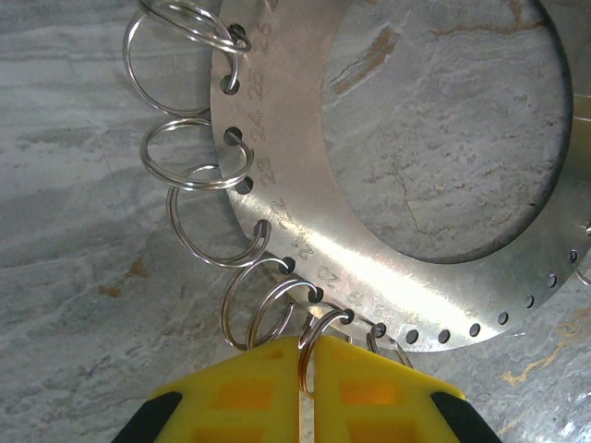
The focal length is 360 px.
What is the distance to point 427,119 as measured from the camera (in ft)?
0.335

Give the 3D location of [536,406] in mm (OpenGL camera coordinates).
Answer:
(85, -66, -129)

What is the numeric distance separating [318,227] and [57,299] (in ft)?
0.205

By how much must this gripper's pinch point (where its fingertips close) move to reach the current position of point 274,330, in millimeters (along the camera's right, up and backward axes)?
(-8, 7, -2)

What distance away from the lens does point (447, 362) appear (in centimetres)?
11.4

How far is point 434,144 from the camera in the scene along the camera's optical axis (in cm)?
10.4

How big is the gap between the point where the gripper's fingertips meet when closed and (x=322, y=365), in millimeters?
21

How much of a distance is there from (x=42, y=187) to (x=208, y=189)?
3.4 cm

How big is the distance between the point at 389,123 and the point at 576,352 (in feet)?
0.370

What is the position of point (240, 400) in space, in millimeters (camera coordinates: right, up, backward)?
(-12, -35, -71)

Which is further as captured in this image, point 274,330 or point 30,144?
point 274,330

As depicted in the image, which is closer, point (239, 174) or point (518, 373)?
point (239, 174)

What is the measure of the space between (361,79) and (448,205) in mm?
45

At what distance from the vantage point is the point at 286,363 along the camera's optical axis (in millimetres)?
75

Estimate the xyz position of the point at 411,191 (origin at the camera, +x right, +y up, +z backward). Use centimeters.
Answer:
(3.2, 0.9, -10.3)

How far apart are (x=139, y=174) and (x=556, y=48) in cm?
12.9

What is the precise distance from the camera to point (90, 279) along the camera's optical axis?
0.081 m

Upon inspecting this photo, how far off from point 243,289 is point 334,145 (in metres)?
0.044

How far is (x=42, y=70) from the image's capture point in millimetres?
74

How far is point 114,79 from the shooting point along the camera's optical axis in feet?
0.256

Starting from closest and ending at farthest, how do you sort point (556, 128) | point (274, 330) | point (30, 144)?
point (30, 144) < point (274, 330) < point (556, 128)

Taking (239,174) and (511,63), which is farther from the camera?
(511,63)

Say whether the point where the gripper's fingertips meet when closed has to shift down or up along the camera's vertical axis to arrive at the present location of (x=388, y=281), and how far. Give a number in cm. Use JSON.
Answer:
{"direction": "up", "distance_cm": 1.8}

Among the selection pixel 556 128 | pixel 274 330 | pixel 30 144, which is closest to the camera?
pixel 30 144

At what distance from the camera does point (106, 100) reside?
0.256 feet

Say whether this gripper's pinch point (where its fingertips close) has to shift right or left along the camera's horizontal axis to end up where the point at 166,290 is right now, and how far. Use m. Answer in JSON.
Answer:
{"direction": "left", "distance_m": 0.033}

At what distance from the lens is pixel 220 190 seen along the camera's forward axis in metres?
0.087
